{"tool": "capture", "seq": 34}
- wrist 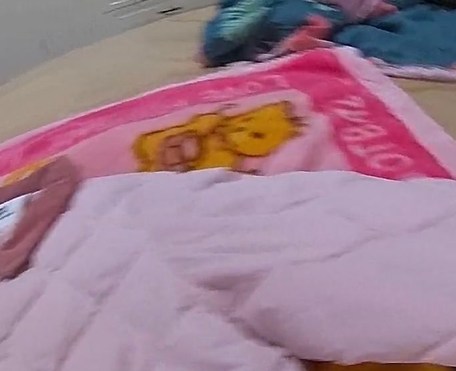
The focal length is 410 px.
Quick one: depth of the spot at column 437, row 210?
26.9cm
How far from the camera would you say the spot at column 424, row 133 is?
43.3cm
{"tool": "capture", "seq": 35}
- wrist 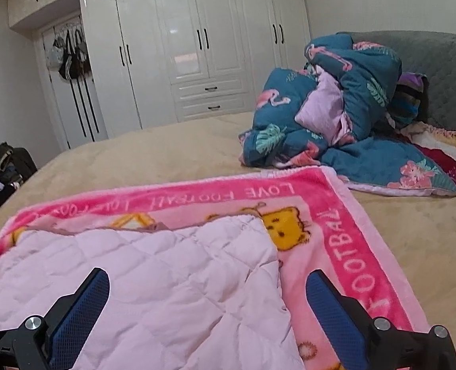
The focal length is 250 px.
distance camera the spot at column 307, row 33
223.1cm
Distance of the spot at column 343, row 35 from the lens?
94.2cm
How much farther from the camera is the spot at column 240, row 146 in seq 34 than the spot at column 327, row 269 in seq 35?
10.5cm
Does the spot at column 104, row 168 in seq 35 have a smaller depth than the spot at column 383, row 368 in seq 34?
no
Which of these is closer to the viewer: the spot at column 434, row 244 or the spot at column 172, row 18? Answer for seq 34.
the spot at column 434, row 244
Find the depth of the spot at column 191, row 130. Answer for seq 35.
135.7cm
